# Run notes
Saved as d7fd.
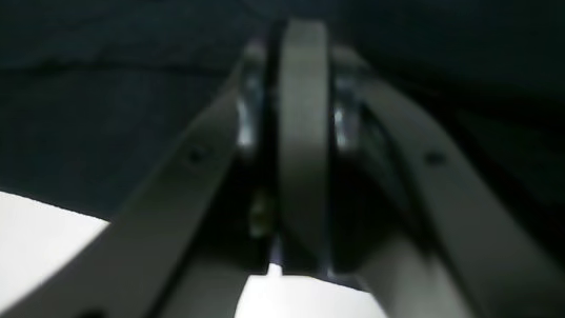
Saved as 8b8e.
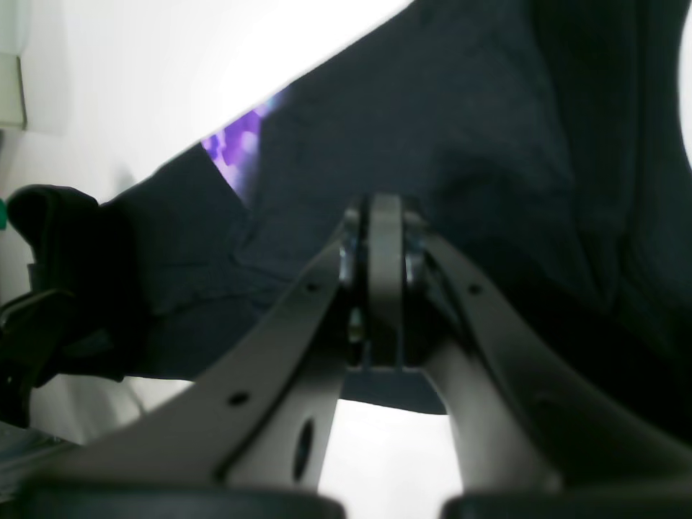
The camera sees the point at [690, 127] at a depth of 11.5 centimeters.
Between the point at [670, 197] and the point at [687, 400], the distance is 6.9 centimeters.
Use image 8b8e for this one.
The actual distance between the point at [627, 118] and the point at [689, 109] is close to 1.7 centimeters.
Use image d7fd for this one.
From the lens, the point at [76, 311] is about 6.1 centimeters away.
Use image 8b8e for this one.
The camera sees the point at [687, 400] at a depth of 12.1 centimeters.
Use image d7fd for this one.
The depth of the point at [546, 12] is 12.4 centimeters.
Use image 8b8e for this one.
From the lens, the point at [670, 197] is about 11.9 centimeters away.
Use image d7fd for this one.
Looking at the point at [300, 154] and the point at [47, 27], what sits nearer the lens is the point at [300, 154].
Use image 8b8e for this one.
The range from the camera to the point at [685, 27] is 11.2 centimeters.
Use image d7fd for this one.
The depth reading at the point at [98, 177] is 24.4 centimeters.
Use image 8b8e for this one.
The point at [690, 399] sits 12.1 centimeters from the camera.
